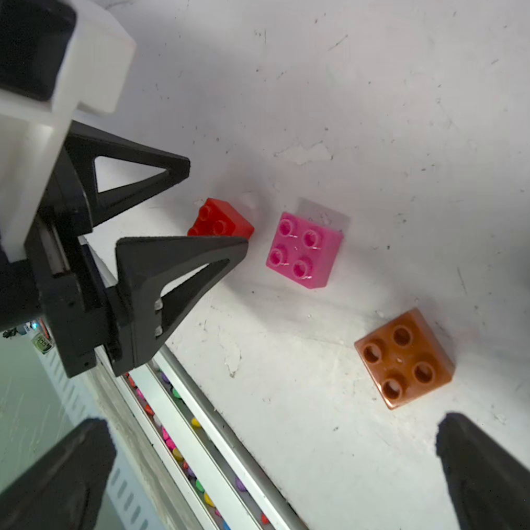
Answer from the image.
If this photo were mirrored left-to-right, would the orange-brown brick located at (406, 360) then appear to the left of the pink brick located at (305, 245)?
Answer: yes
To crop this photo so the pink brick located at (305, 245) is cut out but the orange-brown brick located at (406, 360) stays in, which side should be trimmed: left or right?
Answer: left
